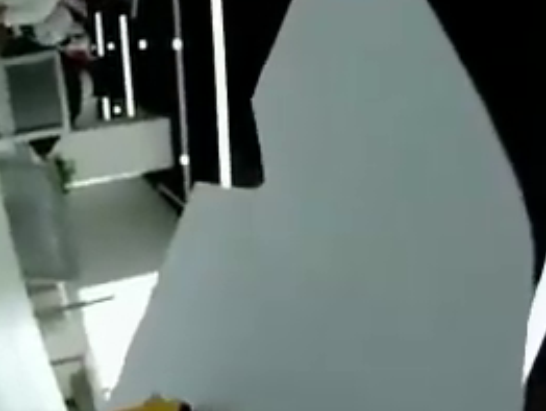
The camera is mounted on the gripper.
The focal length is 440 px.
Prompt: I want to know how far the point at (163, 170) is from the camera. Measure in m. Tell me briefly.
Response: The point at (163, 170) is at a depth of 6.585 metres.

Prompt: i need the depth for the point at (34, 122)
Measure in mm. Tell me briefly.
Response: The point at (34, 122) is at a depth of 1921 millimetres.

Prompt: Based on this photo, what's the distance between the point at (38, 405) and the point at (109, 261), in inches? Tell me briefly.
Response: The straight-line distance between the point at (38, 405) and the point at (109, 261) is 180.0 inches.

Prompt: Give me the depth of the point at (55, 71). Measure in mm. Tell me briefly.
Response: The camera sees the point at (55, 71) at a depth of 1939 millimetres.

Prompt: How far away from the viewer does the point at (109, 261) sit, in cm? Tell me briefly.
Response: The camera is separated from the point at (109, 261) by 494.2 centimetres.

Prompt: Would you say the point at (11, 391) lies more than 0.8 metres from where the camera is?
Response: no

